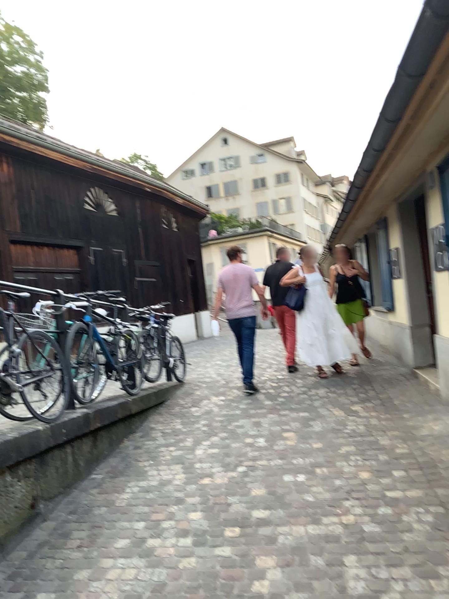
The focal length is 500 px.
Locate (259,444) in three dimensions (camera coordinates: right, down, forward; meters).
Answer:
(0.29, 1.24, 4.23)

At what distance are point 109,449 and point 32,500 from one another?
123 cm

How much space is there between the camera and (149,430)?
493 centimetres

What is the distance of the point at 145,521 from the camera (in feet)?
10.1

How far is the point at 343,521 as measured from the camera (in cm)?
282

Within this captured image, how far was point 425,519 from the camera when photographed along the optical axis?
2764 millimetres

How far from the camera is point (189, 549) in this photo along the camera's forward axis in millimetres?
2729

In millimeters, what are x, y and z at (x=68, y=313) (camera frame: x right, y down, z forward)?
(-1330, 133, 4219)

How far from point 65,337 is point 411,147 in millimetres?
3197

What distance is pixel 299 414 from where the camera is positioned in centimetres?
496

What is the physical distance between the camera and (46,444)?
134 inches

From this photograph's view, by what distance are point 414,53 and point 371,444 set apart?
2.77 m

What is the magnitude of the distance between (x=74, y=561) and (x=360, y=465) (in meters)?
1.98

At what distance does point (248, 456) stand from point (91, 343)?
179cm

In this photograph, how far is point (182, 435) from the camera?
15.4ft

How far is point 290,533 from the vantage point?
2762 mm

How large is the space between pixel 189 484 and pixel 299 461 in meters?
0.85

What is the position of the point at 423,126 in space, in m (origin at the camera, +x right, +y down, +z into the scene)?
(1.35, -1.17, 3.40)
